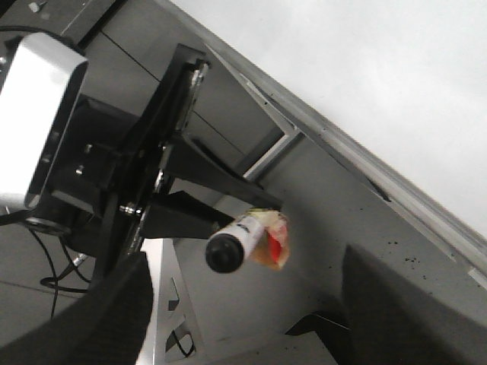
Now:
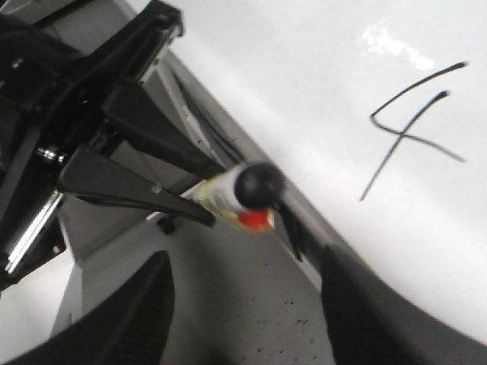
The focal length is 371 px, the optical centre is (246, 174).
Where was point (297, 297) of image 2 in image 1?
[400, 236]
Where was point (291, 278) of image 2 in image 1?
[391, 218]
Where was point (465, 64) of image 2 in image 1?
out of view
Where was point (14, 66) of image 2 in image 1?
moved
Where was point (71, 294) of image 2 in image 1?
[167, 262]
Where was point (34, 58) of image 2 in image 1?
moved
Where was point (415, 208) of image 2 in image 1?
[468, 120]
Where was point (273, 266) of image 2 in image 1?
[370, 208]
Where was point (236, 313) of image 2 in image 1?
[339, 259]
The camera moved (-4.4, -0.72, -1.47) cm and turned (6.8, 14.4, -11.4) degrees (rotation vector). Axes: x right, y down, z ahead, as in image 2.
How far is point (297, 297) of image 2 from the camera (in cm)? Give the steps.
Same point in image 1: (400, 236)
Lens distortion: small
Corrected for the turn = (400, 236) rotated by (-6.8, -14.4, 11.4) degrees = (284, 296)
Shift in x = 284 - 297 = -13 px
Pixels from centre = 284 - 246 = 38 px
Depth = (focal length * move right - pixels from centre * move ahead) / shift = (371 * (-4.4) - 38 * (-1.47)) / (-13) = (-1632.4 - (-55.86)) / (-13) = -1576.54 / (-13) = 121.3 cm
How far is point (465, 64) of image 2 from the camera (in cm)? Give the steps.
Same point in image 1: out of view, so can't triangulate
Depth: about 22.6 cm
